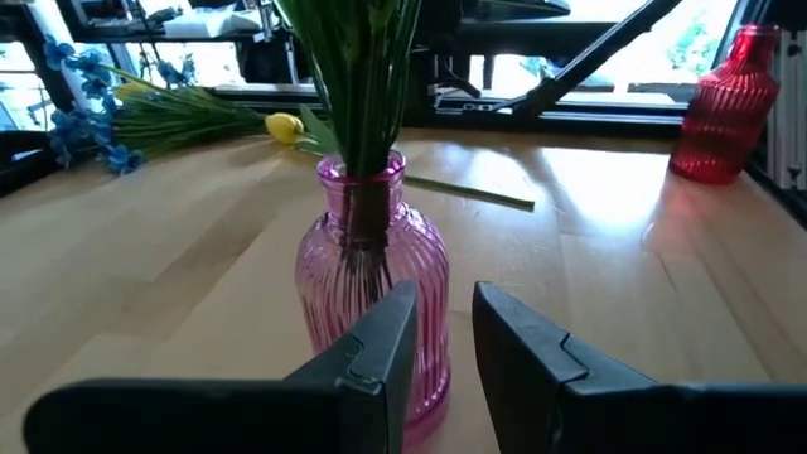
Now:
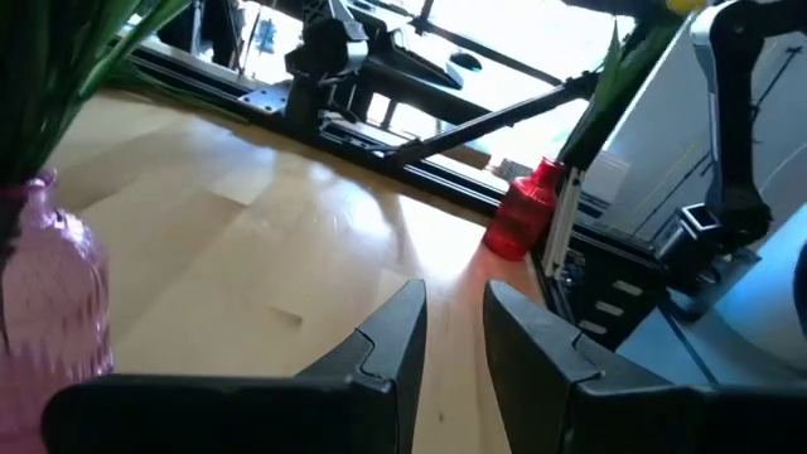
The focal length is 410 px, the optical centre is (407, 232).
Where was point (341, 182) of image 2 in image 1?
[473, 154]
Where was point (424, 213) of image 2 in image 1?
[581, 160]
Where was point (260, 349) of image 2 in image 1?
[452, 365]
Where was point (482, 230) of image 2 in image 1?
[664, 158]
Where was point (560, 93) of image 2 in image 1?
out of view
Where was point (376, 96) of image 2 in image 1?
[473, 58]
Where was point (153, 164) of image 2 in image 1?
[287, 193]
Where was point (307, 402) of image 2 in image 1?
on the gripper
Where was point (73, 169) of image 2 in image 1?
[223, 219]
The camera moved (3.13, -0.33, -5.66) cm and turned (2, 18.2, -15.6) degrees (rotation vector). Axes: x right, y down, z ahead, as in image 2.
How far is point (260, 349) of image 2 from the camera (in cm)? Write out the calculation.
Same point in image 1: (452, 365)
Lens distortion: small
Corrected for the turn = (452, 365) rotated by (-2, -18.2, 15.6) degrees = (280, 375)
Parallax in y = 375 − 349 = 26 px
Pixels from centre = 375 − 232 = 143 px
Depth = (focal length × move down − pixels from centre × move ahead) / parallax = (410 × (-0.33) − 143 × (-5.66)) / 26 = (-135.3 − (-809.38)) / 26 = 674.08 / 26 = 25.9 cm
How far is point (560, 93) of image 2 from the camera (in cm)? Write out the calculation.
Same point in image 1: out of view, so can't triangulate
Estimated depth ≈ 49.3 cm
